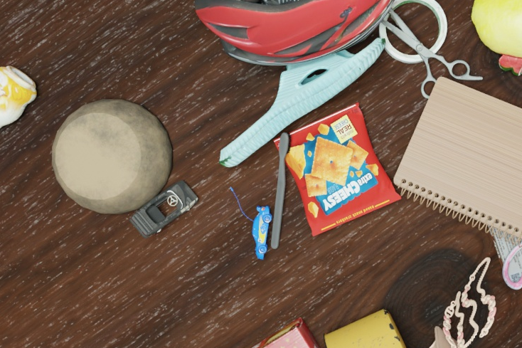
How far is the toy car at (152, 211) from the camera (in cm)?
89.4
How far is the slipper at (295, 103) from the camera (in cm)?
86.4
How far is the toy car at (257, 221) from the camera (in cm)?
90.3
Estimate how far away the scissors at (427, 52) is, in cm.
88.2
